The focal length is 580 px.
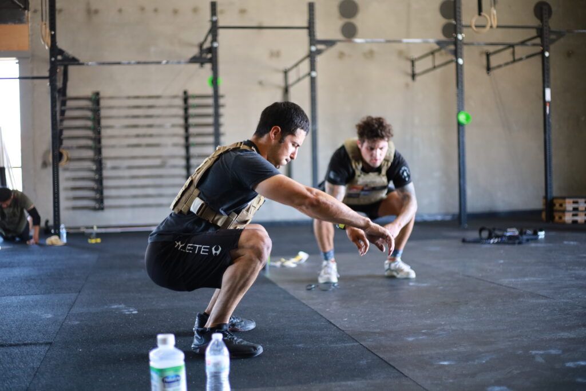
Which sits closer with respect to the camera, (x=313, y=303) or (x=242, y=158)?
(x=242, y=158)

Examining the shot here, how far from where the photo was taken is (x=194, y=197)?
221cm

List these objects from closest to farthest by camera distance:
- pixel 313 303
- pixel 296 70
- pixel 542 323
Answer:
pixel 542 323 → pixel 313 303 → pixel 296 70

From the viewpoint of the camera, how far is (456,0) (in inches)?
296

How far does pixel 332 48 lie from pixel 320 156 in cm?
163

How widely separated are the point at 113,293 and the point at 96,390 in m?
1.85

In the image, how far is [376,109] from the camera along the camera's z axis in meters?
8.89

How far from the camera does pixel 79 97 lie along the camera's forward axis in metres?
8.09

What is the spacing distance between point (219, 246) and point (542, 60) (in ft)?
23.5

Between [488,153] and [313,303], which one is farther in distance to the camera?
[488,153]

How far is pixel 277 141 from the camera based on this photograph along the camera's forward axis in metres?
2.18

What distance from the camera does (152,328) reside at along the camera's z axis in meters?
2.67

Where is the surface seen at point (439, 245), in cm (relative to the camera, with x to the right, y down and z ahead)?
(143, 49, 569)

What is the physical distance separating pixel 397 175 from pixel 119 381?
7.76 ft

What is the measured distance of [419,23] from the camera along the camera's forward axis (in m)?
8.94

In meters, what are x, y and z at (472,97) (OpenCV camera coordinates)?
(2.82, -1.53, 9.15)

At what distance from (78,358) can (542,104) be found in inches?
334

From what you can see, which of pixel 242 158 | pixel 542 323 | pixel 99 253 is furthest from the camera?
pixel 99 253

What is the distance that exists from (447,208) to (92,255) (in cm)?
555

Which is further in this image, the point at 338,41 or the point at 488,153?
the point at 488,153

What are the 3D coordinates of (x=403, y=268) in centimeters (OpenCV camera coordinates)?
(73, 48, 386)

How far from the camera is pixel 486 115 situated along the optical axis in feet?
30.2

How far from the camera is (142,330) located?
2633 mm
